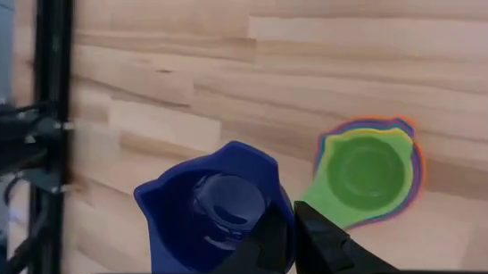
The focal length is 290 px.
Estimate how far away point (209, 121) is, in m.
0.357
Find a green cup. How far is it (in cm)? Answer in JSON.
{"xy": [364, 171], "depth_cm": 21.8}
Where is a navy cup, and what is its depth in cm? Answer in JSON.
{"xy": [213, 219], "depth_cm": 12.0}
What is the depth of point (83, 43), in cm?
45.5
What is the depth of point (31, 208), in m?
0.525
